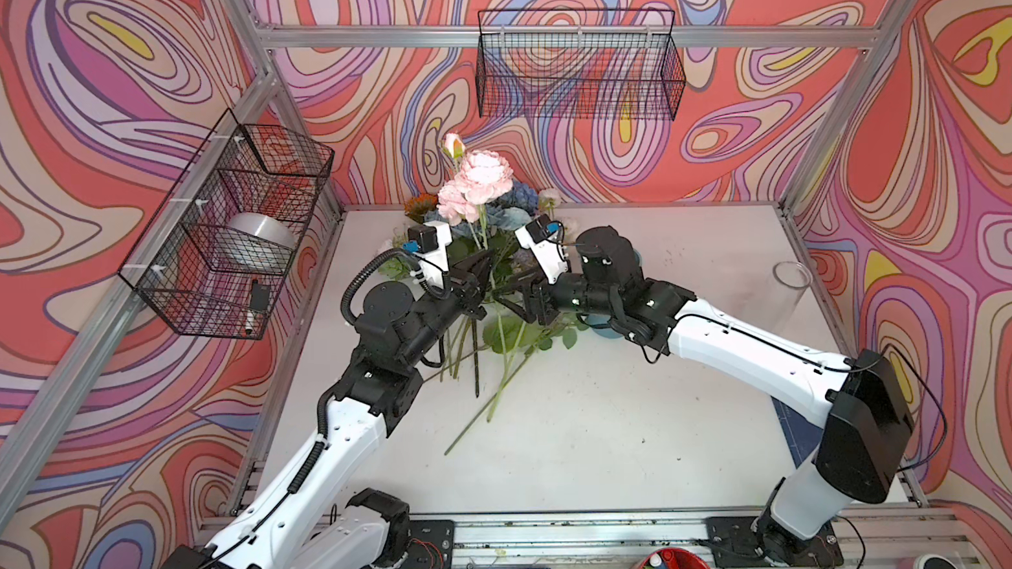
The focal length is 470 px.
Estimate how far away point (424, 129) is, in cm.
111.1
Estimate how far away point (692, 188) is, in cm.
126.4
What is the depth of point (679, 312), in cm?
57.0
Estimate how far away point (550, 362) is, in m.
0.96
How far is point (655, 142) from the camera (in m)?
1.15
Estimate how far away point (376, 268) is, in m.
0.49
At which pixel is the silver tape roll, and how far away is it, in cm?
(267, 243), 71.2 cm
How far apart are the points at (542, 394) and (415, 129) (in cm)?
66.5
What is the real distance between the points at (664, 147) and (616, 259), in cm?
68.5
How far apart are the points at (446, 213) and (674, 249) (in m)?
0.66
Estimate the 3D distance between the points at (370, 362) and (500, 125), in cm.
67.8
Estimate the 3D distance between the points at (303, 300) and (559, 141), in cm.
70.8
